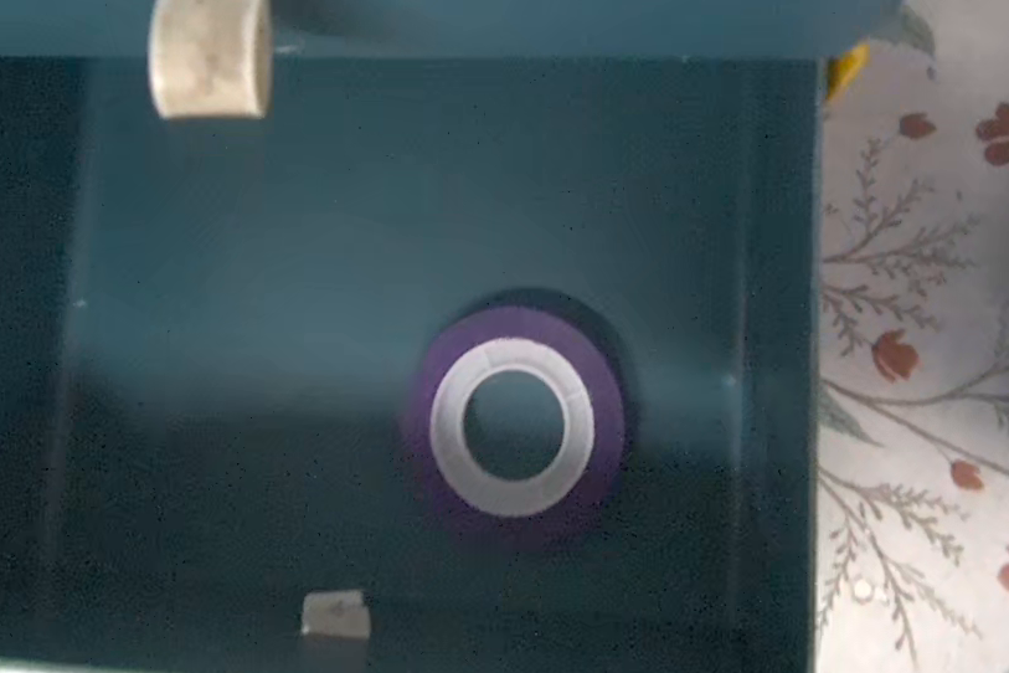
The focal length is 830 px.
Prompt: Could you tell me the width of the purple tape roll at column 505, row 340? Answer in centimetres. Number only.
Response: 5.5

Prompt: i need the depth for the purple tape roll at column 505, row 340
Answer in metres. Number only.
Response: 0.207

